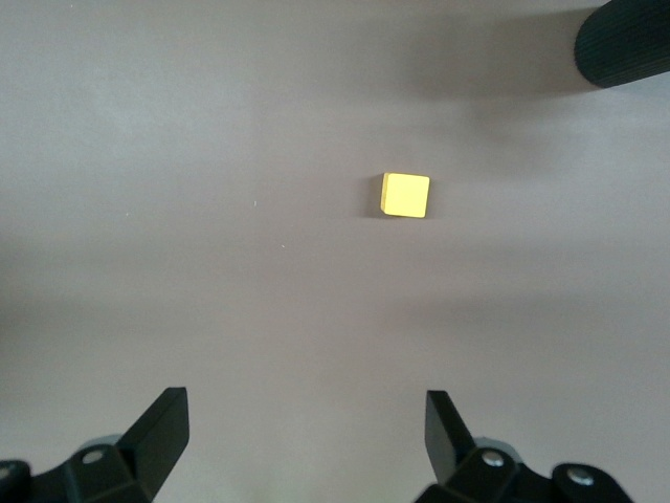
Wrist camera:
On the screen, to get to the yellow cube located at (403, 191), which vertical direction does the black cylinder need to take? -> Down.
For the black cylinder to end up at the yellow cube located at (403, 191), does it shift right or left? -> Left.
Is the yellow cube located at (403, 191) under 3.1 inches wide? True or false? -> True.
